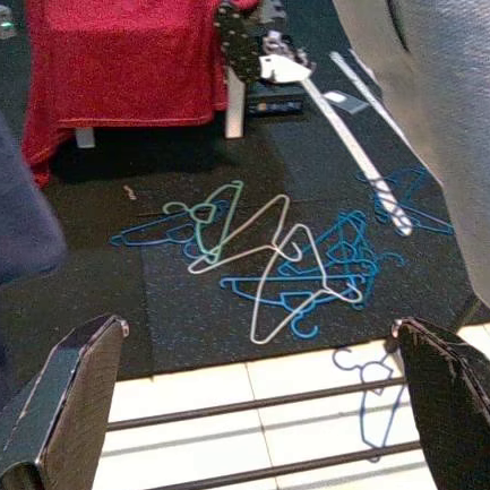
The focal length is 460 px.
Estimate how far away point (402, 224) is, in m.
1.212
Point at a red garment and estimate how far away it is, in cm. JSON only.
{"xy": [114, 62], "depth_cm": 101.9}
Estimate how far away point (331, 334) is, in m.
0.968
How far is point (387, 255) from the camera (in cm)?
113.0
